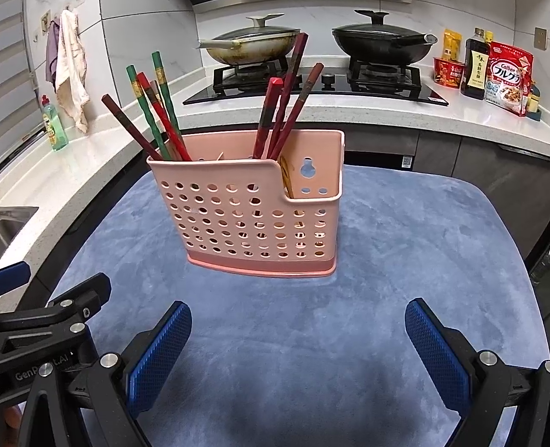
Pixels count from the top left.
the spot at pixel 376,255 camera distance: 11.9 inches
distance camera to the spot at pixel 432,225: 12.9 inches
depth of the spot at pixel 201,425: 7.1 inches
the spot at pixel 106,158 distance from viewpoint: 19.6 inches
